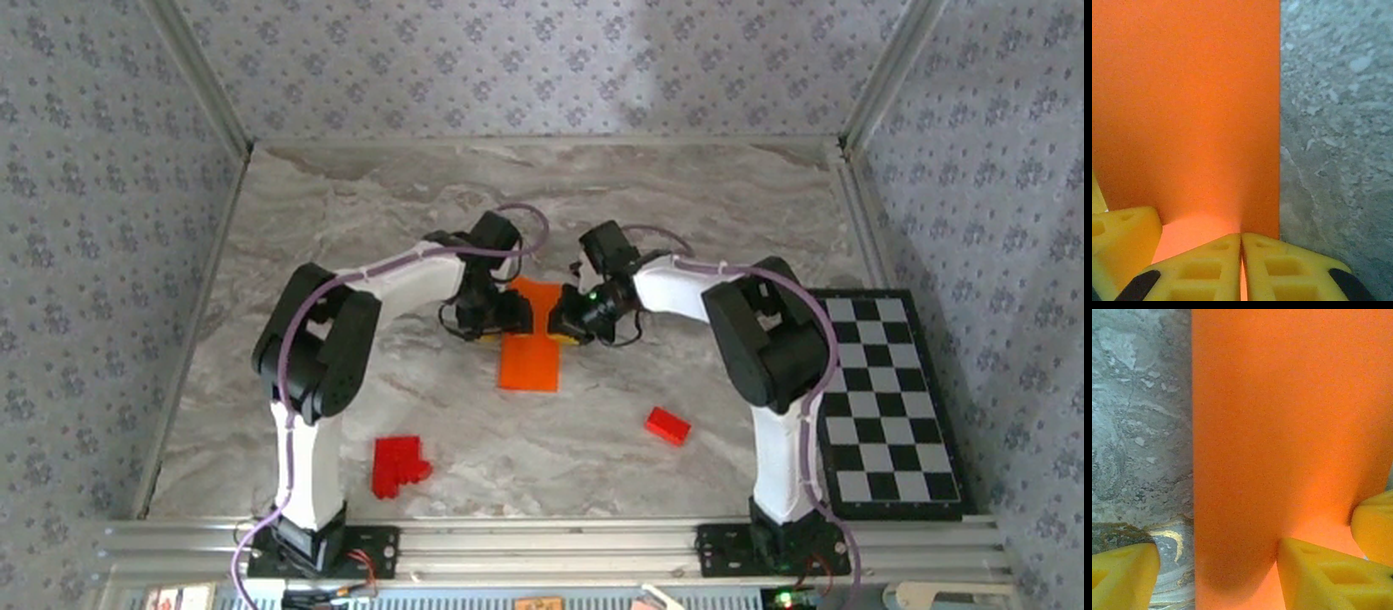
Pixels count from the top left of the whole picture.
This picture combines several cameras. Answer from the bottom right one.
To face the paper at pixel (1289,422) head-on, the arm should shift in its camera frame up.
